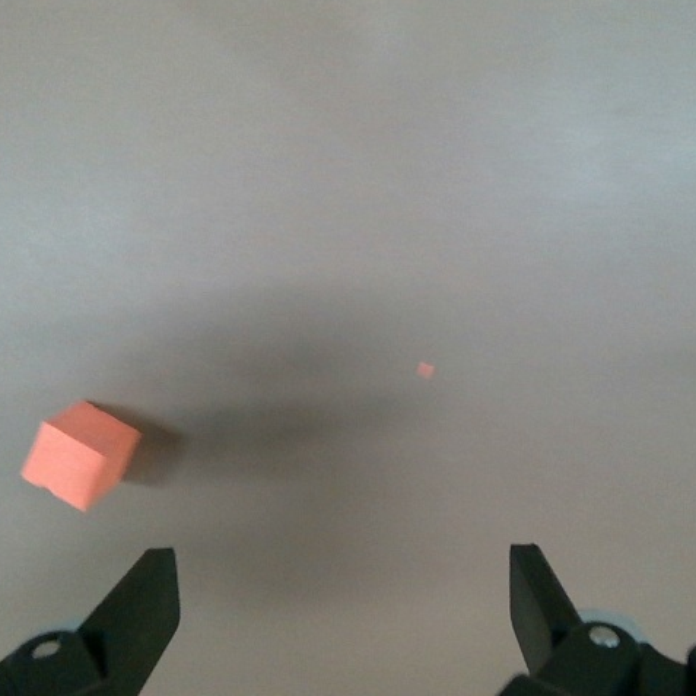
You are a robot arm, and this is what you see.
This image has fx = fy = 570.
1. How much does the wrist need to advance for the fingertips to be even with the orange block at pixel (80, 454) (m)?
0.307
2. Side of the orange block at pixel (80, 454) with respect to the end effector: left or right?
left
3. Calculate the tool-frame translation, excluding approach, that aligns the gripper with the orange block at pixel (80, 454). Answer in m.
left 0.241 and down 0.066
